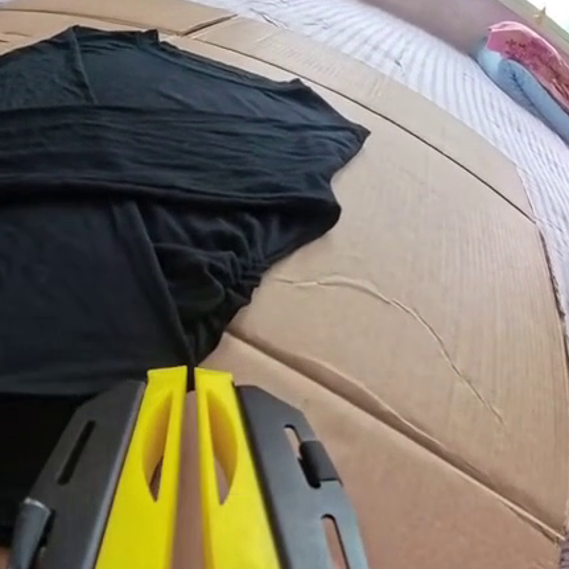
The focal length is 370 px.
The point at <481, 386> lies at roughly 0.35 metres from the camera.
In the real scene, the point at <499, 536> and the point at <151, 128> are separated by 0.54 metres, point to point.
Between the point at <499, 536> and the point at <255, 115>, the one closer to the camera is the point at <499, 536>.
As the crow flies, the point at <297, 119> to the point at <247, 227> is 0.28 metres.
The point at <247, 227> sits 0.33 metres from the camera.
